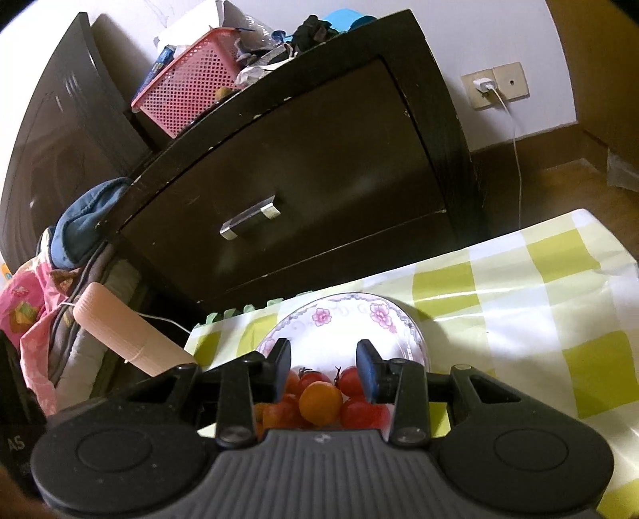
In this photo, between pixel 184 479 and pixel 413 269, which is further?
pixel 413 269

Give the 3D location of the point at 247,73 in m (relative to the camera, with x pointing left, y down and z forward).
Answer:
(0.114, -0.307, 0.356)

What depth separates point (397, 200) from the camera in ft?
1.12

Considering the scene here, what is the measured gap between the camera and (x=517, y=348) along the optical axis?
0.18 metres

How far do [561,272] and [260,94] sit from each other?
0.32 metres

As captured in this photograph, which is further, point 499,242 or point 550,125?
point 550,125

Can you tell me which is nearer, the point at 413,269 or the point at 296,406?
the point at 296,406

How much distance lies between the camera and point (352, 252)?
406 mm

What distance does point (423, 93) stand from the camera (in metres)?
0.24

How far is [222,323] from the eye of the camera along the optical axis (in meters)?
0.42

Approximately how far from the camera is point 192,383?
79mm

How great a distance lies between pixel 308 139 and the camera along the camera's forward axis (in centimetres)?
29.7

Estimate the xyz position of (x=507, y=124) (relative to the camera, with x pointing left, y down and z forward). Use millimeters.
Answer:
(-463, -391, 573)

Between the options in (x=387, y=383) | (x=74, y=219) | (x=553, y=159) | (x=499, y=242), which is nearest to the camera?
(x=387, y=383)

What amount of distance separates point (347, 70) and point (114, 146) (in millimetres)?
631

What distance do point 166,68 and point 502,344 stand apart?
2.159 feet

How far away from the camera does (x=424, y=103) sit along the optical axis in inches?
9.93

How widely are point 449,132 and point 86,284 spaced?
0.58m

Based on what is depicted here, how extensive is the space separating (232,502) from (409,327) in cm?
19.8

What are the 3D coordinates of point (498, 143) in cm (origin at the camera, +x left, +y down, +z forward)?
(-44.9, -35.0, 61.2)

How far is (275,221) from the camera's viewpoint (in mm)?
380

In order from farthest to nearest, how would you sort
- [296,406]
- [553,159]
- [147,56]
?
[553,159], [147,56], [296,406]

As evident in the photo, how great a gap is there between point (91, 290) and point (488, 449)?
0.38 metres
